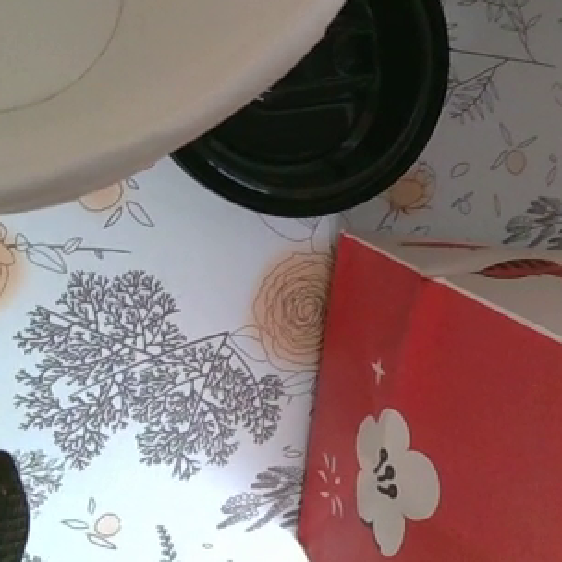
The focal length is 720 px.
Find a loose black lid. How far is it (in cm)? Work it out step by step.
Position in the image: (315, 104)
Edges: (247, 207), (439, 2)
Apparent span = √((439 − 247)² + (207 − 2)²) = 281 px
Physical span ≈ 8.4 cm
Depth = focal length × physical span / apparent span = 720 × 8.4 / 281 = 21.5 cm
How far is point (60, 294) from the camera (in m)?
0.209
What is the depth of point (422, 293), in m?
0.188
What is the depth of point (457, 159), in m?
0.266
